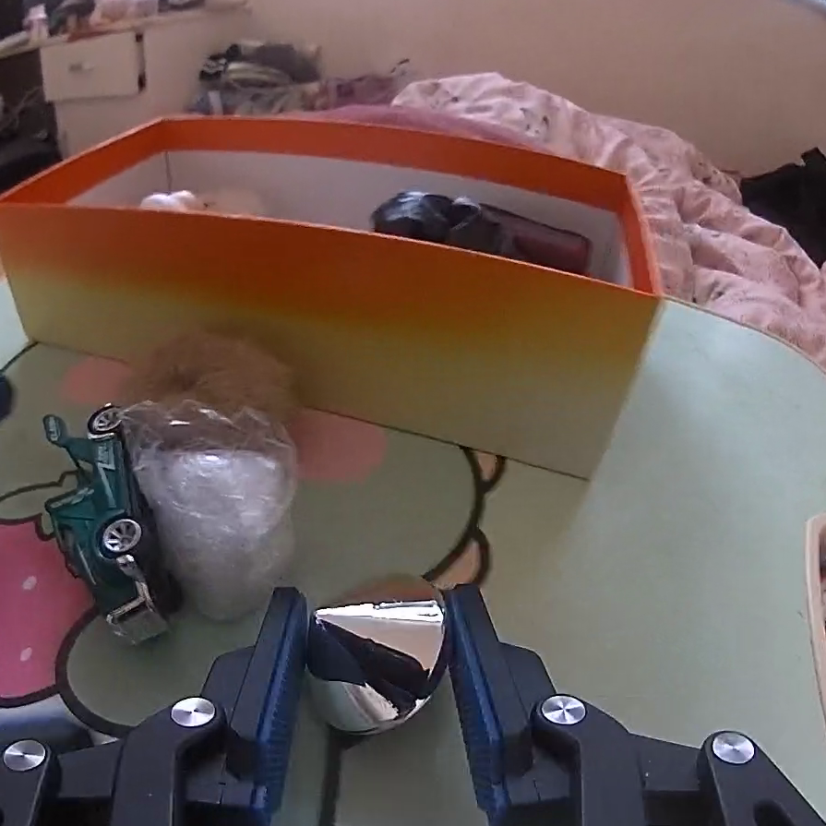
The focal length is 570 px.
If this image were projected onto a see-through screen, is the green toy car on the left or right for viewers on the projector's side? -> left
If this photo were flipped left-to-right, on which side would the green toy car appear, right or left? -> right
